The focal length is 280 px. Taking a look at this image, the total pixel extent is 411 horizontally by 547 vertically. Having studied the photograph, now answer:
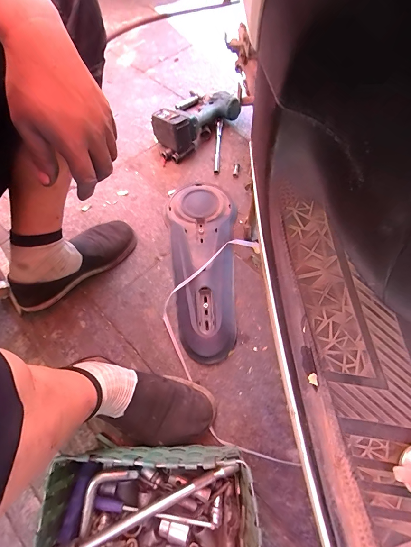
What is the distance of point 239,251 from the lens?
2.106 feet

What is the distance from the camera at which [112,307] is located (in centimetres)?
58.7

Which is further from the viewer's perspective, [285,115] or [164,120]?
[164,120]

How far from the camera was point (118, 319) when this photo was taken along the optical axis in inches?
22.65

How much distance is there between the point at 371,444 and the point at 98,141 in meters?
0.41

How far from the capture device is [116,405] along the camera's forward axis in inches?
16.64

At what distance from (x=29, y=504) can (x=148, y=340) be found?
12.21 inches

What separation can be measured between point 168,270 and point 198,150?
391 mm

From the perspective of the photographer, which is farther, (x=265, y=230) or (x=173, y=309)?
(x=173, y=309)

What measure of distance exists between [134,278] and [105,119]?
0.35m

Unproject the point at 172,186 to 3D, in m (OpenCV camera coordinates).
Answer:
(-0.085, -0.228, 0.728)

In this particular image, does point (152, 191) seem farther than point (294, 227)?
Yes

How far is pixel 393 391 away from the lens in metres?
0.24

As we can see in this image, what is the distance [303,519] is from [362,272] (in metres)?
0.42

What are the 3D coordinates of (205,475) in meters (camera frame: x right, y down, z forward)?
(0.000, 0.300, 0.414)

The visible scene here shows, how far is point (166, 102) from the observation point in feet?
2.89

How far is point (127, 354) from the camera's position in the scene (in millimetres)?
548

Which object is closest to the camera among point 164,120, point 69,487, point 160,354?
point 69,487

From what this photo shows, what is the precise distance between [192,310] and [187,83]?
2.606 ft

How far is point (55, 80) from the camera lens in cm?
27.4

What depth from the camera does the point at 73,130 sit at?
30.0 centimetres

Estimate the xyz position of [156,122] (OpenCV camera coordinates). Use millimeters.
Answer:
(-130, -404, 749)

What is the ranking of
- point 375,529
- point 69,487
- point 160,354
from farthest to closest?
point 160,354 → point 69,487 → point 375,529
